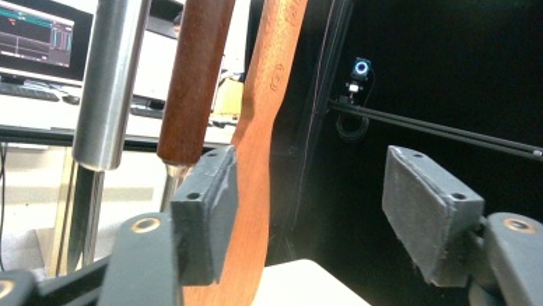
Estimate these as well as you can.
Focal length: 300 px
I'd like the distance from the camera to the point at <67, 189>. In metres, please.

Estimated at 1.243 m.

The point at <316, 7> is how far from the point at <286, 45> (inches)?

I'd say 53.0 in.

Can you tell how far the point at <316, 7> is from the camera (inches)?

Around 52.0 in.

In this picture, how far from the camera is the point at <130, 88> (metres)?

About 0.116 m.

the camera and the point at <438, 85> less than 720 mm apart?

no

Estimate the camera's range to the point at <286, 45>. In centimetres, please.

13.0 cm or so.

